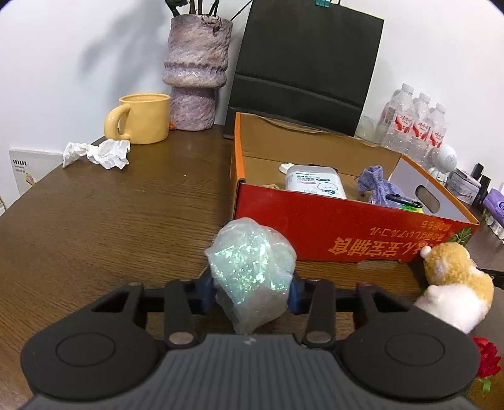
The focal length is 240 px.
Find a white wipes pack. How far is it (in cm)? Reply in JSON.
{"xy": [313, 181], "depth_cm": 23.9}
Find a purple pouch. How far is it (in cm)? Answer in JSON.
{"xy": [381, 184], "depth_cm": 28.3}
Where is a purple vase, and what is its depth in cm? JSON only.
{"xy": [197, 73], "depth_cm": 37.0}
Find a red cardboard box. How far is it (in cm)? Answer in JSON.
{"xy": [346, 233], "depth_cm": 18.5}
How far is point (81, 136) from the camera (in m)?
0.566
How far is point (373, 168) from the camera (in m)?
0.288
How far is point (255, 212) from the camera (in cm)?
16.7
